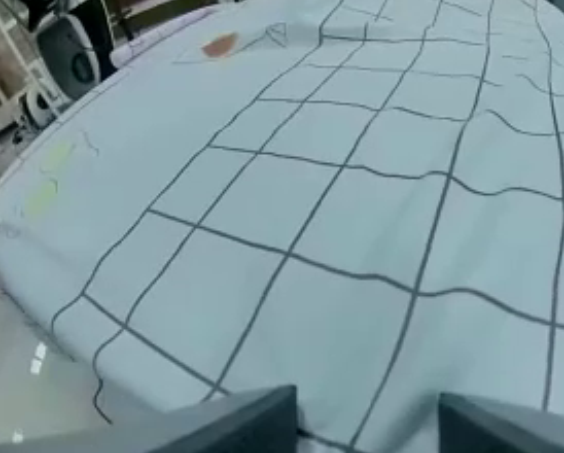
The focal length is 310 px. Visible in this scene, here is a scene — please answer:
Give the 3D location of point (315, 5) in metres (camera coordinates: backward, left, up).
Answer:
(-0.365, -0.030, 0.290)

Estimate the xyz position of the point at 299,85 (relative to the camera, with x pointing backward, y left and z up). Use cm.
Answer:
(-28.1, -1.2, 13.1)

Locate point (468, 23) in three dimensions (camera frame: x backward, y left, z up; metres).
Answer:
(-0.297, -0.209, 0.255)

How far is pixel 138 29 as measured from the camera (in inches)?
105.35

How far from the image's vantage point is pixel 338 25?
13.28 inches

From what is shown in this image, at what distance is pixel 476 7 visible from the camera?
31.6cm

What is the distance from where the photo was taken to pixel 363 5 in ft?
1.143

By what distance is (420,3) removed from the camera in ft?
1.099

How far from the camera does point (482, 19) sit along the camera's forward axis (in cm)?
29.8

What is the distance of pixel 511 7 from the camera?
0.303 metres

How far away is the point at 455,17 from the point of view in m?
0.311

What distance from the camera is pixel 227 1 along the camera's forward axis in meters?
1.967
